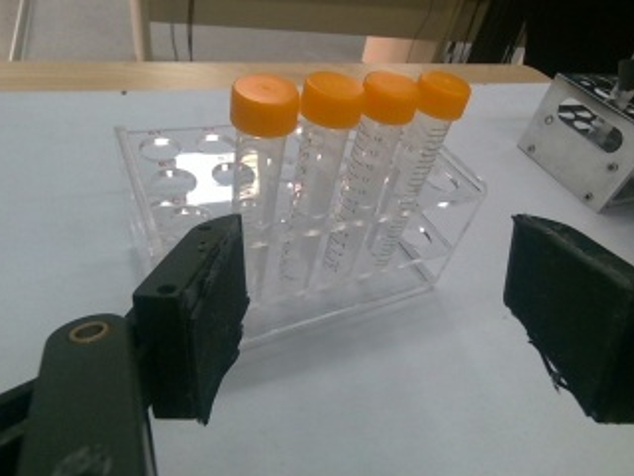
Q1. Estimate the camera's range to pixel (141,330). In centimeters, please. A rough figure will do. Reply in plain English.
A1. It's roughly 7cm from the lens.

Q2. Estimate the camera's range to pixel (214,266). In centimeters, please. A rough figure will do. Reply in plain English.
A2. It's roughly 8cm from the lens.

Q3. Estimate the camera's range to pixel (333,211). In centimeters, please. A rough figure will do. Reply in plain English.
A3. It's roughly 18cm from the lens.

